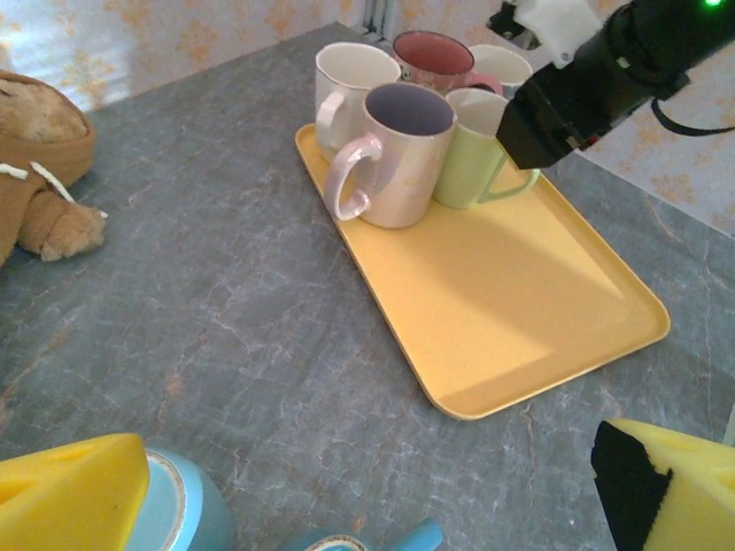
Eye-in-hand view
Would swinging the camera left bring the yellow tray @ (503, 297) closer to the middle of the image?
no
In a list sorted by decreasing x-coordinate, would an object exactly at the image centre come after or before the yellow tray @ (503, 297)?
after
